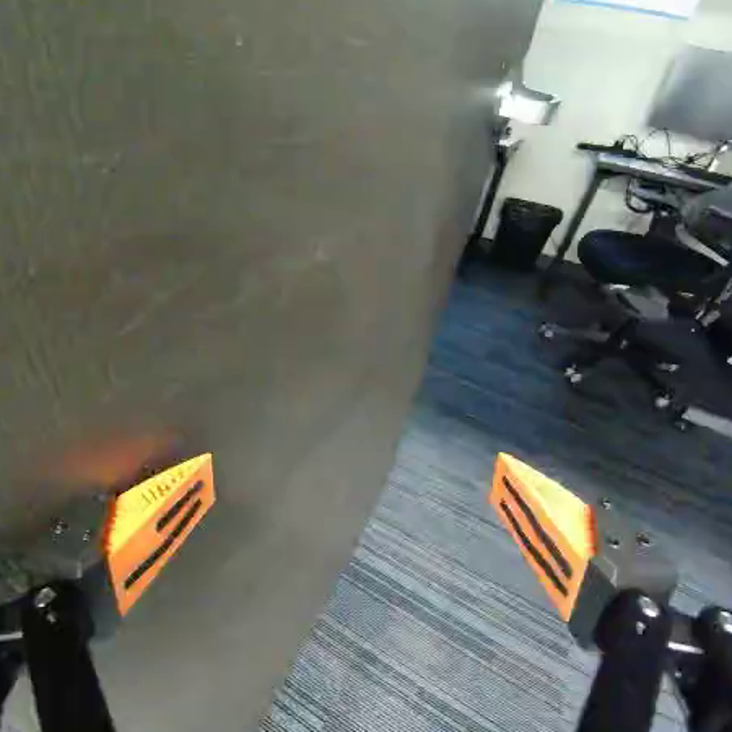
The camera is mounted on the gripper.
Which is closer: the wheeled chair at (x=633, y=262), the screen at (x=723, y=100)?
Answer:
Should be the wheeled chair.
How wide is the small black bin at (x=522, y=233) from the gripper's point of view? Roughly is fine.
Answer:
Looks like 33 cm.
